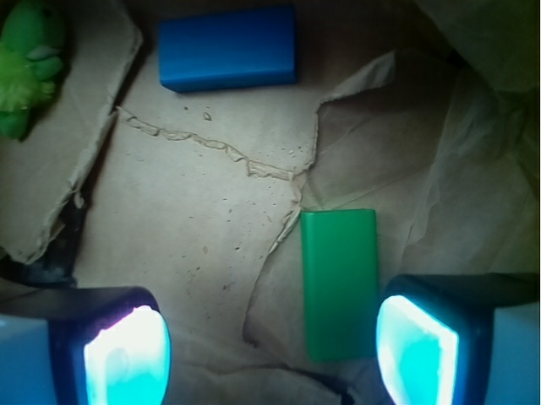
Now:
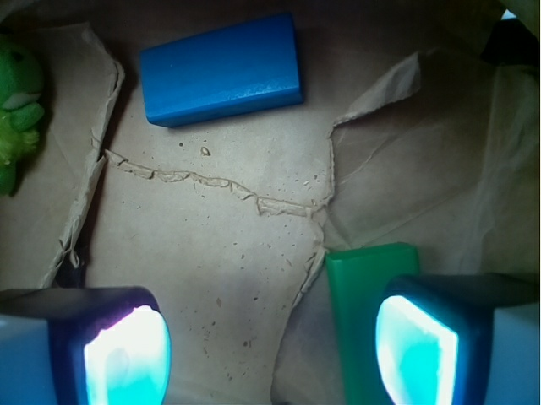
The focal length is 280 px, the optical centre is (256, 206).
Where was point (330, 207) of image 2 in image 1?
[309, 172]
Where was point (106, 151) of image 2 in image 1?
[118, 107]
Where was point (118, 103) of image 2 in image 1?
[133, 66]
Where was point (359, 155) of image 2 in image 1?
[337, 132]
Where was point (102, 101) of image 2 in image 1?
[119, 62]
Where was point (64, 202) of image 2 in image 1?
[72, 150]
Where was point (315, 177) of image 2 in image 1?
[299, 148]
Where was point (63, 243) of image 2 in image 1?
[71, 183]
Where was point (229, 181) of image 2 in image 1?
[225, 145]
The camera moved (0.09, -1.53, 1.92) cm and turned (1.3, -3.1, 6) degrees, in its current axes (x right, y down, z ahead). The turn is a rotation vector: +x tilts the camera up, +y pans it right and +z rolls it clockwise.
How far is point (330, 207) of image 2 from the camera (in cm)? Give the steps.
In image 1: (309, 172)
Lens distortion: small
Corrected for the turn = (309, 172) rotated by (-1.3, 3.1, -6) degrees = (321, 172)
Shift in y = 172 - 207 = -35 px
Pixels from centre = 172 - 206 = -34 px
Depth = (focal length * move down - pixels from centre * move ahead) / shift = (280 * (-1.53) - (-34) * 1.92) / (-35) = (-428.4 - (-65.28)) / (-35) = -363.12 / (-35) = 10.4 cm
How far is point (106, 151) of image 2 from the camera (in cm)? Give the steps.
In image 1: (118, 107)
Lens distortion: small
Corrected for the turn = (118, 107) rotated by (-1.3, 3.1, -6) degrees = (128, 130)
Shift in x = 128 - 106 = 22 px
Pixels from centre = 128 - 256 = -128 px
Depth = (focal length * move right - pixels from centre * move ahead) / shift = (280 * 0.09 - (-128) * 1.92) / 22 = (25.2 - (-245.76)) / 22 = 270.96 / 22 = 12.3 cm
